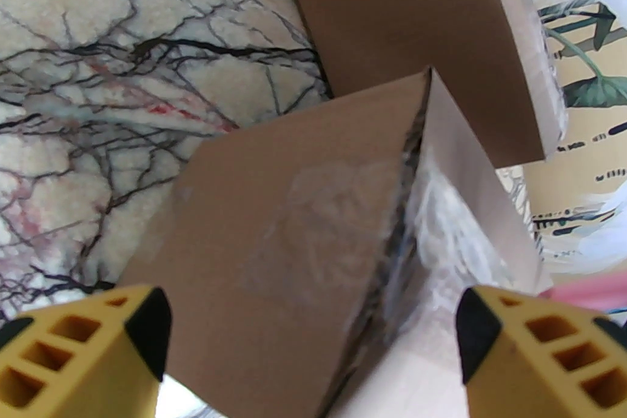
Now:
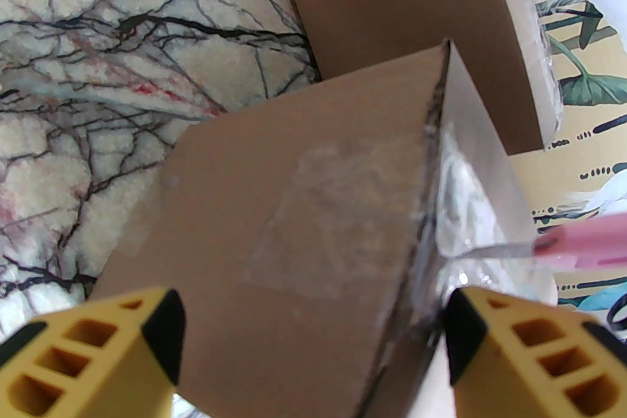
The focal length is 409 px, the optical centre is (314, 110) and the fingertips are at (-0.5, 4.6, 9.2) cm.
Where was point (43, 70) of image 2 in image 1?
[64, 94]
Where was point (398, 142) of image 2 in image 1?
[377, 167]
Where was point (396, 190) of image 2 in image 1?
[371, 211]
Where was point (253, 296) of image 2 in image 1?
[250, 302]
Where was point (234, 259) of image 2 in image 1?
[233, 267]
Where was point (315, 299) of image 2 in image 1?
[297, 305]
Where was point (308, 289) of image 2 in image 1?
[292, 296]
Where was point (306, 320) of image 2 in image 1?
[288, 323]
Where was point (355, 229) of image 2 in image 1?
[334, 244]
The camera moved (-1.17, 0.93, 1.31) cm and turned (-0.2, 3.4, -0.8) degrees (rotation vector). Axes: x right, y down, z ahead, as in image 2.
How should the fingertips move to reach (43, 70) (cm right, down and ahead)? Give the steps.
Same point in image 1: (64, 94)
Lens distortion: too large to triangulate
Depth by eye ≈ 17.3 cm
Right of the camera ≈ -14.0 cm
Down from the camera ≈ -2.1 cm
From the fingertips = (right, down, depth) - fingertips = (-14.0, -2.1, 17.3) - (-0.5, 4.6, 9.2) = (-13.5, -6.7, 8.1) cm
Between the fingers? no
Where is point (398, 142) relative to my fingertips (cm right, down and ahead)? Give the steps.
Same point in image 1: (377, 167)
Lens distortion: small
With the camera's turn undone = (377, 167) rotated by (0.2, -3.4, 0.8) degrees = (352, 166)
Shift in x = 352 - 398 = -46 px
Pixels from centre = 352 - 314 = 38 px
Depth = (focal length × move right - pixels from centre × move ahead) / shift = (409 × (-1.17) - 38 × 1.31) / (-46) = (-478.53 - 49.78) / (-46) = -528.31 / (-46) = 11.5 cm
Right of the camera = (x - centre x) × depth / focal length = (398 - 314) × 11.5 / 409 = 2.4 cm
Down from the camera = (y - centre y) × depth / focal length = (142 - 110) × 11.5 / 409 = 0.9 cm
From the fingertips = (right, down, depth) - fingertips = (2.4, 0.9, 11.5) - (-0.5, 4.6, 9.2) = (2.9, -3.7, 2.3) cm
Between the fingers? no
